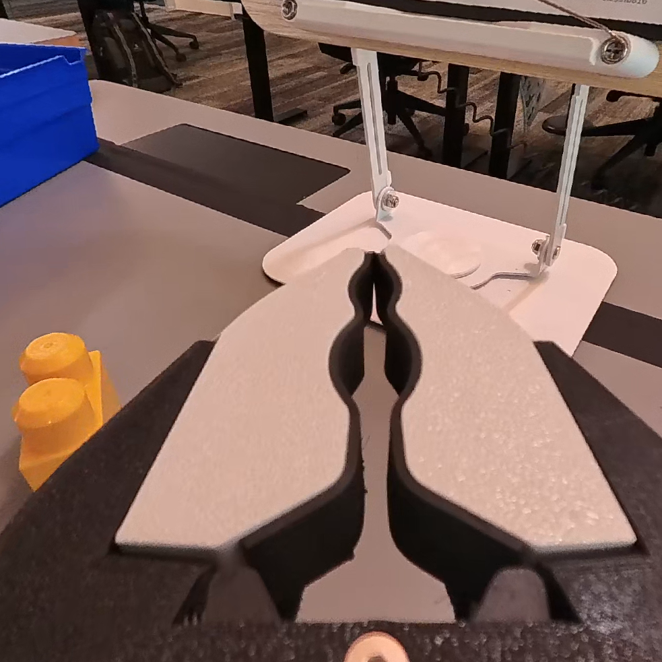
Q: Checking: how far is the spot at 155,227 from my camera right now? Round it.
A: Roughly 0.46 m from the viewpoint.
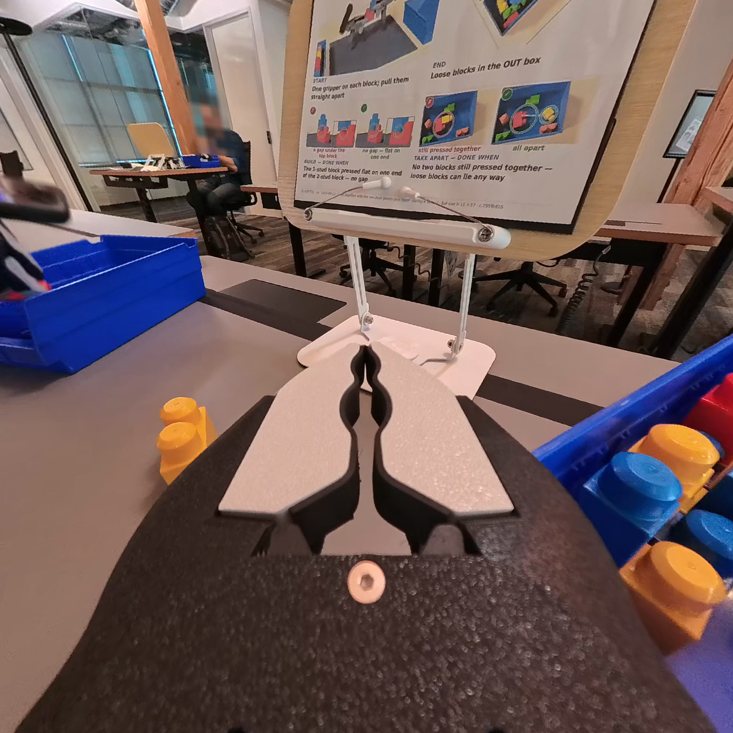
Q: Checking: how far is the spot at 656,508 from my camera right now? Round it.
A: Roughly 0.14 m from the viewpoint.
